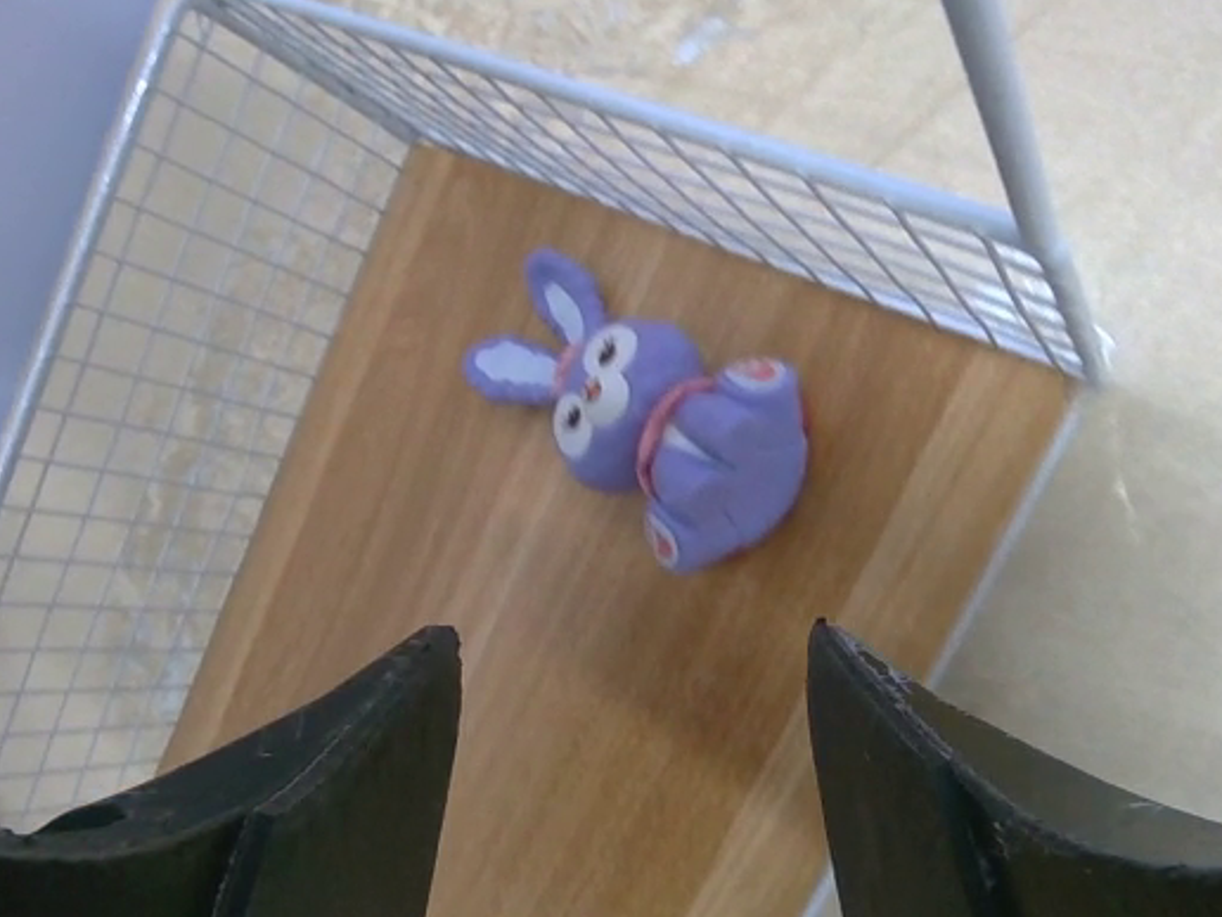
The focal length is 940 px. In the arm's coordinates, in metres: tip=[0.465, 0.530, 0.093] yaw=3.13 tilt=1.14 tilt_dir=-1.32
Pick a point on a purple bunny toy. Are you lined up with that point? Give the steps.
Purple bunny toy: pixel (709, 446)
Where the gripper would land if lowered straight down: (757, 661)
Offset right in the image: about 0.006 m (measured parallel to the ground, though from here the point appears left of the landing spot)
Offset up in the image: about 0.037 m
Image right, in the arm's axes = (cos(yaw), sin(yaw)) = (cos(3.13), sin(3.13)) = (-1.000, 0.012)
Image up, in the arm's axes = (-sin(yaw), cos(yaw)) = (-0.012, -1.000)
Move = offset right * image right + offset up * image up = 0.006 * (-1.000, 0.012) + 0.037 * (-0.012, -1.000) = (-0.006, -0.037) m
New position = tip + move = (0.465, 0.530) + (-0.006, -0.037) = (0.459, 0.493) m
Length of the move = sqrt((-0.006)^2 + (-0.037)^2) = 0.037 m
Lined up (within 0.02 m)? 0.037 >= 0.02, so no
